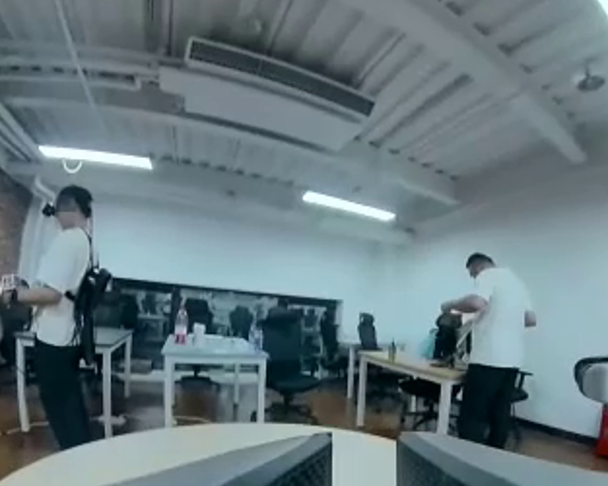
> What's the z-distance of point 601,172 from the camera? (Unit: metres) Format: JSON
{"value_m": 1.87}
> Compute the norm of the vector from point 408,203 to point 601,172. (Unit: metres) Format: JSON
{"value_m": 2.83}
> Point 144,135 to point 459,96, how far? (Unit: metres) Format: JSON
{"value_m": 3.37}
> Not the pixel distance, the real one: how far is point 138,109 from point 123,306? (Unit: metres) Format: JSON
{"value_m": 2.66}
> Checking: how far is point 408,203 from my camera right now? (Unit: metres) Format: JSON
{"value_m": 4.52}
